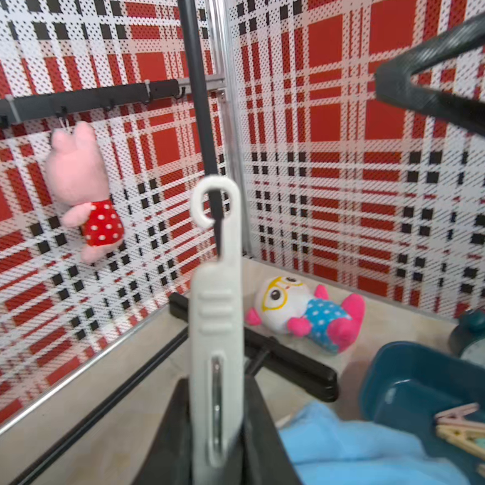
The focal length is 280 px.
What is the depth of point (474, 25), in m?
0.120
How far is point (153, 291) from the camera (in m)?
0.718
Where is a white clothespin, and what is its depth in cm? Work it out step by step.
Position in the image: (217, 305)
Edge pixels: (189, 331), (243, 330)
Apparent size = √((243 - 189)² + (331 - 330)²) = 54 px
Real size ≈ 1.2 cm
Distance from the camera = focal length × real size / apparent size = 280 × 1.2 / 54 = 6.2 cm
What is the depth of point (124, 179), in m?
0.593
